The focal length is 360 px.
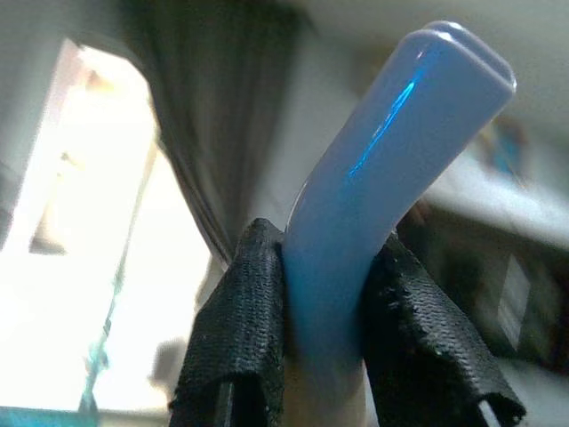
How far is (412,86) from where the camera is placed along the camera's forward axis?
0.216 ft

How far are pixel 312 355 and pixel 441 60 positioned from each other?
0.064m

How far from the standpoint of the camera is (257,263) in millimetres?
69

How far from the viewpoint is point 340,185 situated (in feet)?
0.231

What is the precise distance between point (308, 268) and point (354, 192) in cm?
1.8

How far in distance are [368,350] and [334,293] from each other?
0.013 meters

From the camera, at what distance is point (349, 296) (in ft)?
0.245

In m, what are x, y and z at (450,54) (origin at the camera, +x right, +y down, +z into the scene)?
(0.030, -0.028, 0.065)

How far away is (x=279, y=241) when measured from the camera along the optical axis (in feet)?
0.270

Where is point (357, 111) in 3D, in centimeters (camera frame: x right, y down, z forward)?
(1.5, -2.0, 7.3)

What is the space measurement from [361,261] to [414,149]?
0.024 meters

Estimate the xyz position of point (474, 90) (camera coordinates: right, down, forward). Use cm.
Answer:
(3.6, -2.3, 6.7)

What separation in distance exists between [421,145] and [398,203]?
0.039ft

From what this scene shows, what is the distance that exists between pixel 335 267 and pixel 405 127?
0.099 feet

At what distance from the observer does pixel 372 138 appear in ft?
0.220

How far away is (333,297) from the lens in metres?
0.075

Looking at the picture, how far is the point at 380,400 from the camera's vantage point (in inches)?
2.63

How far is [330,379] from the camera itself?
0.080m
